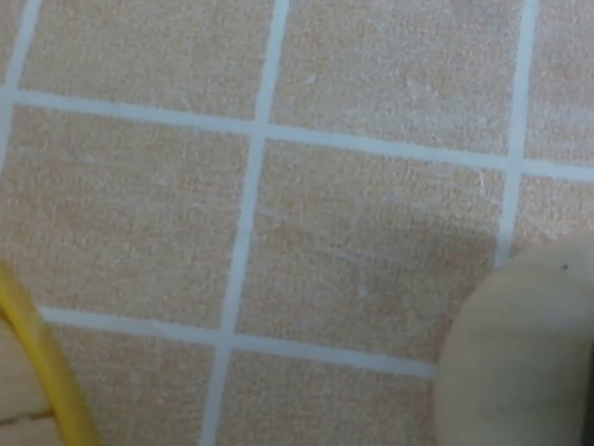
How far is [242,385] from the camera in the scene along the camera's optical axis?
155 millimetres

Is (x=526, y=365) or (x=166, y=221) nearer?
(x=526, y=365)

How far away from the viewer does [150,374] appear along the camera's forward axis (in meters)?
0.157

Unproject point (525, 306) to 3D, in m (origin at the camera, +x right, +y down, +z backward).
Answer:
(0.037, 0.013, -0.138)

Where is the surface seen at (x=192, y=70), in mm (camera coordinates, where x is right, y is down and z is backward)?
(-20, -29, -166)

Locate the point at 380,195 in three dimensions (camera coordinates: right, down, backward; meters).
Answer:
(0.015, -0.005, -0.159)

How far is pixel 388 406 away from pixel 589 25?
8.0cm

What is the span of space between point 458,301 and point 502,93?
0.040m

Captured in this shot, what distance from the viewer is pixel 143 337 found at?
6.23 inches

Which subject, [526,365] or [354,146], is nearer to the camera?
[526,365]

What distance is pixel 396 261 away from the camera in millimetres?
157

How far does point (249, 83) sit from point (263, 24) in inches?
0.48

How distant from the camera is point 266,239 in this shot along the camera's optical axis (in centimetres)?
15.9

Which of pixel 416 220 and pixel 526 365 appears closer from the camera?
pixel 526 365

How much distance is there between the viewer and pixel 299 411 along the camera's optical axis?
0.153 metres

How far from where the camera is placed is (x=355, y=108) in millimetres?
162

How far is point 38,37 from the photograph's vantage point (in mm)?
169

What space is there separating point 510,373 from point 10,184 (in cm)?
9.7

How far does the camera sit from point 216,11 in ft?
0.549
